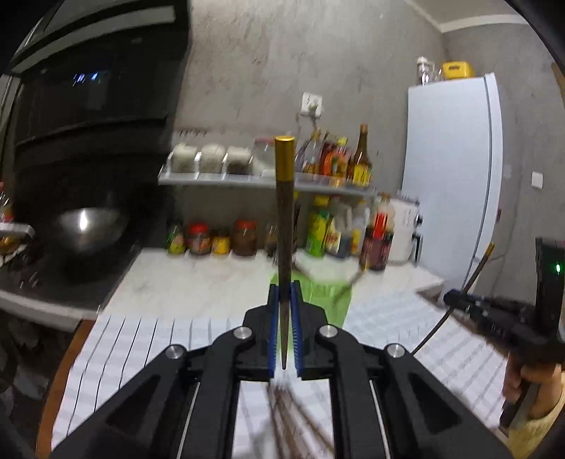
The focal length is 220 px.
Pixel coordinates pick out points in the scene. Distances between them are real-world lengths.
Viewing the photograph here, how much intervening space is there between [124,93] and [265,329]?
852mm

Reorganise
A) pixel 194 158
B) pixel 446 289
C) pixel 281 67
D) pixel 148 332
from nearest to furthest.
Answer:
pixel 148 332
pixel 194 158
pixel 281 67
pixel 446 289

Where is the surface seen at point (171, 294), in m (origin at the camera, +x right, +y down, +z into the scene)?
(-0.286, 0.147, 0.497)

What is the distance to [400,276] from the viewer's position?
0.748 m

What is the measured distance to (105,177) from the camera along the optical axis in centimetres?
57.6

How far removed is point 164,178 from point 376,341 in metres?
0.700

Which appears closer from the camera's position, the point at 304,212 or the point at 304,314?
the point at 304,314

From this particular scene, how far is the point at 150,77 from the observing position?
48.4cm

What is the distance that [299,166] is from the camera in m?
0.736

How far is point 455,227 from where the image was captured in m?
0.696

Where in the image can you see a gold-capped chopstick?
[284, 219]

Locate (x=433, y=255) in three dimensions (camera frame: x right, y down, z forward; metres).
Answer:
(0.684, 0.077, 0.806)

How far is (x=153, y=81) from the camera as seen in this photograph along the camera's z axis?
495 mm

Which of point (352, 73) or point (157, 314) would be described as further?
point (352, 73)

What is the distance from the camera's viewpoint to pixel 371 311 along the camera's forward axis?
52.0 centimetres

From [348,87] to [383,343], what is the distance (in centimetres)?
97.7

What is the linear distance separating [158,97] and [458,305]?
89.2 centimetres

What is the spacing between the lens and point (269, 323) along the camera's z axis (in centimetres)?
8.6
